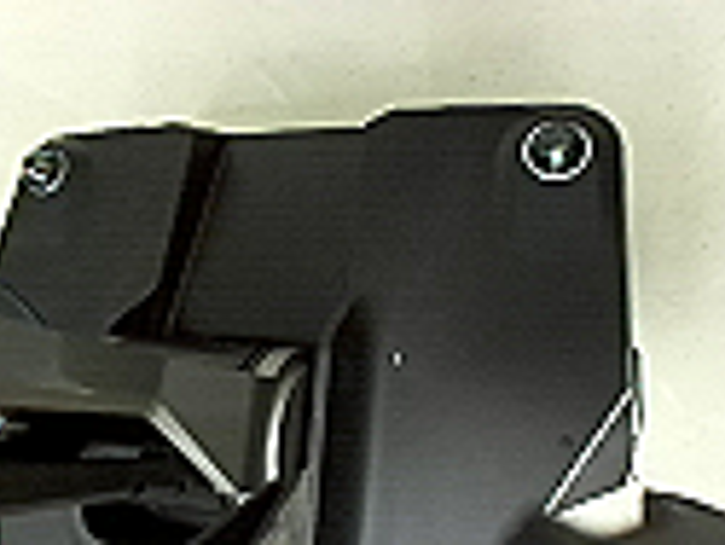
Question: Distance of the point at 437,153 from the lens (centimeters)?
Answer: 46.5 centimeters

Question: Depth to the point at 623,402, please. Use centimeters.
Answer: 37.5 centimeters

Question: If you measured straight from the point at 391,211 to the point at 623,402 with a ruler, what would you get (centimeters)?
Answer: 23.9 centimeters

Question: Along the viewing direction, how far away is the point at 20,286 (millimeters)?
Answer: 574 millimeters

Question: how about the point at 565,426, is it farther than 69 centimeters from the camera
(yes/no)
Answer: no

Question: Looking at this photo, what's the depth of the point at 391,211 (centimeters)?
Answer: 45.9 centimeters

